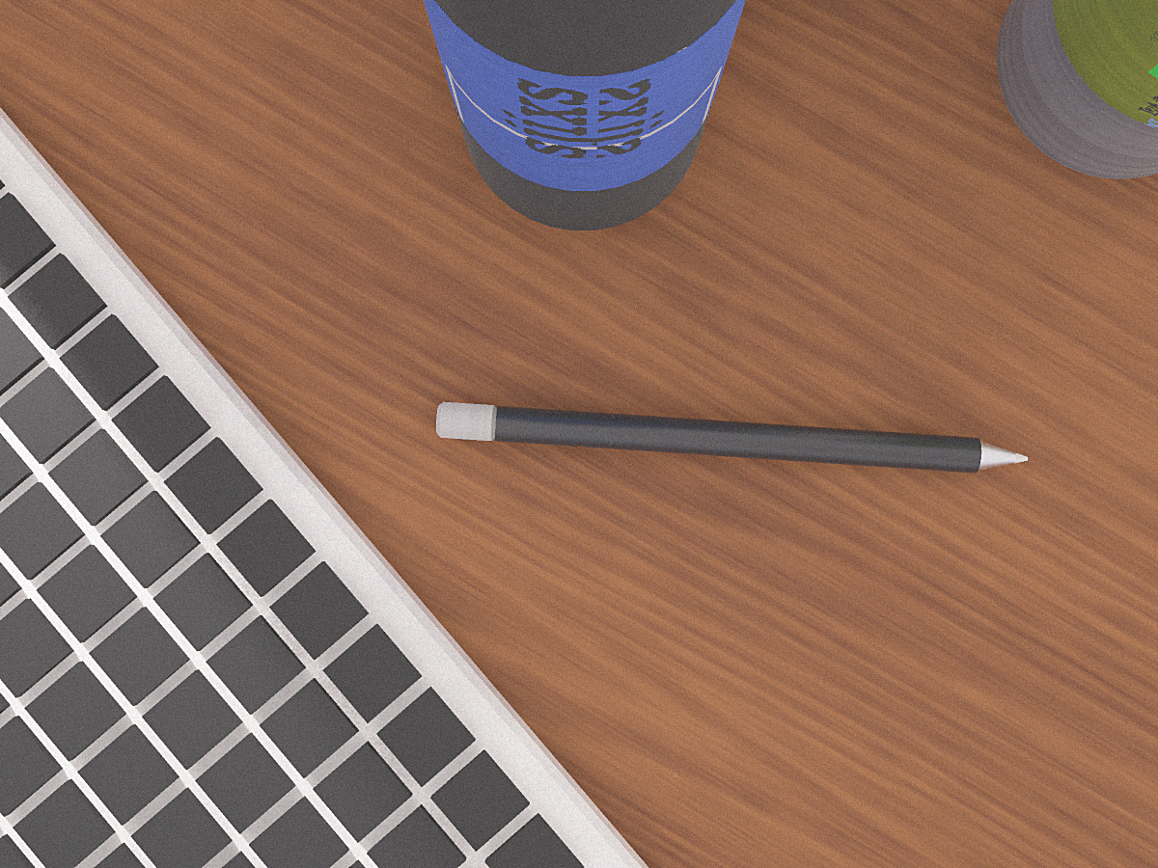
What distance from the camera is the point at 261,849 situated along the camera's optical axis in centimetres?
30.7

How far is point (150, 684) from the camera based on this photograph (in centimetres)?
30.9

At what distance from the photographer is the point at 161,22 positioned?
0.34m

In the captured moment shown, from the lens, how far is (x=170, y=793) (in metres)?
0.31

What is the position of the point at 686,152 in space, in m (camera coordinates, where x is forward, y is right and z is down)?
(0.305, 0.024, -0.063)

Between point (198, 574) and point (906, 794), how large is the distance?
6.90 inches

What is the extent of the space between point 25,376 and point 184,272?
4.5 cm

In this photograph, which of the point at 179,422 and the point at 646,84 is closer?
the point at 646,84

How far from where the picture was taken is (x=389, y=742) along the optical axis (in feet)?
1.01

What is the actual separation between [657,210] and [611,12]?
0.462 feet

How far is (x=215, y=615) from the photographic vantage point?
0.31m

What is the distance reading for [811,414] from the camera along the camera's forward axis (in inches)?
13.02

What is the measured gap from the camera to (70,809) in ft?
1.01

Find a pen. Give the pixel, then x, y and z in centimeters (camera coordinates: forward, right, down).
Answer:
(720, 438), at (32.2, 3.4, 0.1)

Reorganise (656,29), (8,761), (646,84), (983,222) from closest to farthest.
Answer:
(656,29), (646,84), (8,761), (983,222)

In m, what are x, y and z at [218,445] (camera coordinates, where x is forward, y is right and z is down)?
(0.313, -0.083, 0.003)

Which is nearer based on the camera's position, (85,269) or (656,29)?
(656,29)

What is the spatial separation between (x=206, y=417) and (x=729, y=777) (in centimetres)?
15.1
